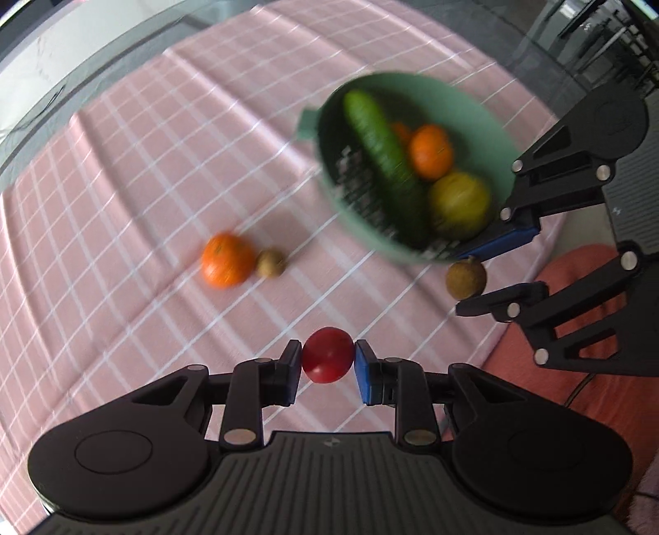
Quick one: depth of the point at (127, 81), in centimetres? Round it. 31 cm.
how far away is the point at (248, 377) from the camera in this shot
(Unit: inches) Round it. 4 in.
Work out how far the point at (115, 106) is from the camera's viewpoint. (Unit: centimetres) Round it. 29 cm.
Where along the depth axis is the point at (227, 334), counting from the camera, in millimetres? 249 mm.
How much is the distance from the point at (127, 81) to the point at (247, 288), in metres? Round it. 0.37 m.
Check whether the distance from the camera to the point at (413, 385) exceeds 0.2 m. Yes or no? No.
